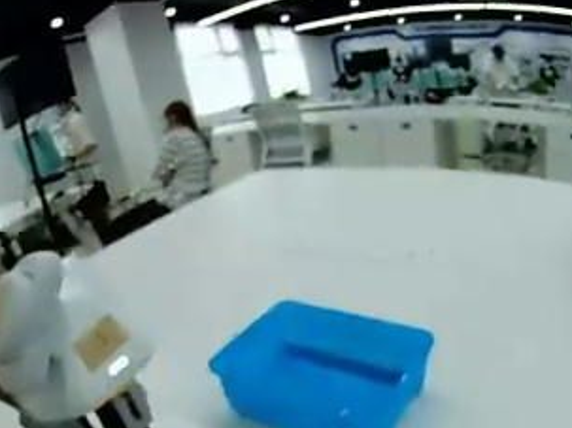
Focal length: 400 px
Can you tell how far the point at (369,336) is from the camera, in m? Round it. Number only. 0.35
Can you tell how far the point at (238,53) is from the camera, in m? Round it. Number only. 6.07
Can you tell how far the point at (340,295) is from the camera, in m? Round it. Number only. 0.50
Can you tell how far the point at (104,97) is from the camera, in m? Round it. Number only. 4.34
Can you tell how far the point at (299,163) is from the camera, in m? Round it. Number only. 3.22
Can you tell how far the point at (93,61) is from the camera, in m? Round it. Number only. 4.58
